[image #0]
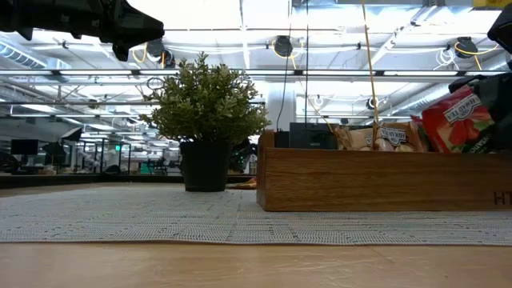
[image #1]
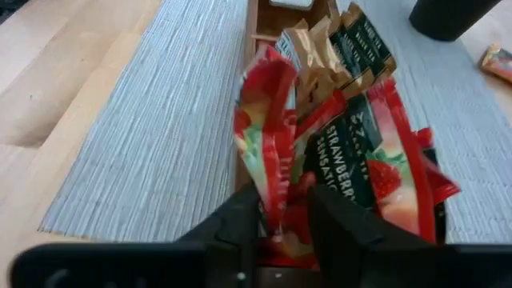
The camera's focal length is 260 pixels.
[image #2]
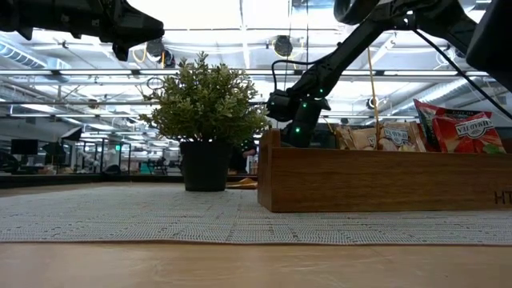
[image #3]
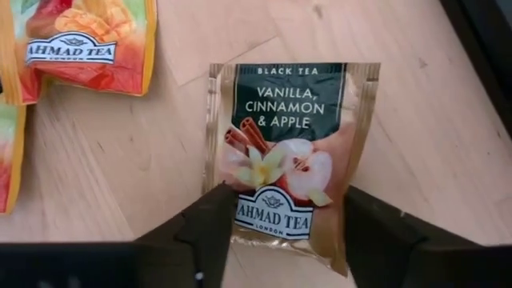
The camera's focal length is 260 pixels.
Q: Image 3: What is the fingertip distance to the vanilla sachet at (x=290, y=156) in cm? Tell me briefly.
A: The vanilla sachet at (x=290, y=156) is located 2.6 centimetres from the end effector's fingertips.
